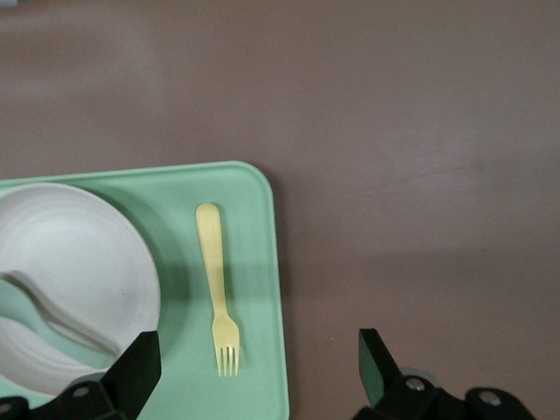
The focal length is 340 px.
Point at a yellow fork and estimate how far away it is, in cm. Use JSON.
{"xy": [220, 293], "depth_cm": 30.7}
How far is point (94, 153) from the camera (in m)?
0.308
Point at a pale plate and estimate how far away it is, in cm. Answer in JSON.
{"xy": [70, 262], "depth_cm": 31.6}
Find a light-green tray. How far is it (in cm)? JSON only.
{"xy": [262, 262], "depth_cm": 30.4}
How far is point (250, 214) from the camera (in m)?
0.300
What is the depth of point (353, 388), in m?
0.313
